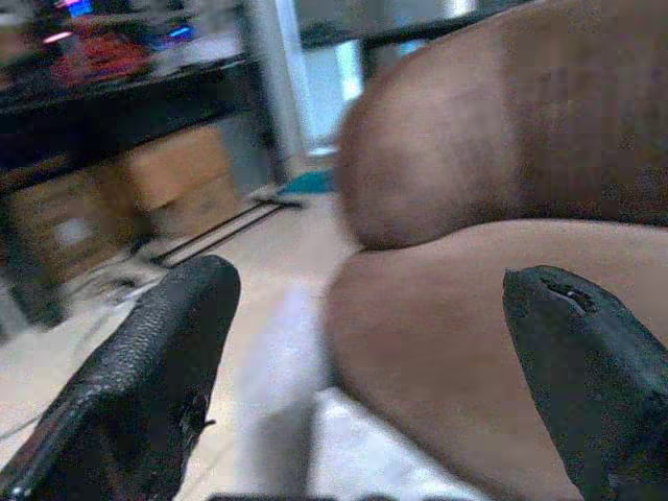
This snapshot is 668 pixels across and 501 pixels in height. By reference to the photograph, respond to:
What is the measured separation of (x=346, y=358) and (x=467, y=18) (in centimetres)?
76.3

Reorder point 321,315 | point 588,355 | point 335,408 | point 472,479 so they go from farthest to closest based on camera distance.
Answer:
point 321,315, point 335,408, point 472,479, point 588,355

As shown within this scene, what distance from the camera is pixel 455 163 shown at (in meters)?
0.72

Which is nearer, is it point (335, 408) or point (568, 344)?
point (568, 344)

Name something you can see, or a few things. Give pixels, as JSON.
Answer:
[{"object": "brown sofa", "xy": [502, 239]}]

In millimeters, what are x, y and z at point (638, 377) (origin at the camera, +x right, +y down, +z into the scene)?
(43, 18, 61)

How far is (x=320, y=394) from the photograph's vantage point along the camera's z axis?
51.1cm

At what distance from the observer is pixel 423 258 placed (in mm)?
653

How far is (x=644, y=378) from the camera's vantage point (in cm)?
6.0

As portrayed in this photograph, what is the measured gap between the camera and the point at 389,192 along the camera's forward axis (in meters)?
0.68

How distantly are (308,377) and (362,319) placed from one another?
3.98 inches

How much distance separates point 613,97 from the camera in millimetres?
644

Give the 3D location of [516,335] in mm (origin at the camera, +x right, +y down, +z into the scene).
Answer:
(41, 19, 98)

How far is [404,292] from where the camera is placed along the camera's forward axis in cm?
57.3

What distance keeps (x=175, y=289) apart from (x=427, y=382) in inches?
16.21

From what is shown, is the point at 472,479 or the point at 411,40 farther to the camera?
the point at 411,40

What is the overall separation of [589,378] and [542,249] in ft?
1.98

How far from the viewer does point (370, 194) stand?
680 millimetres
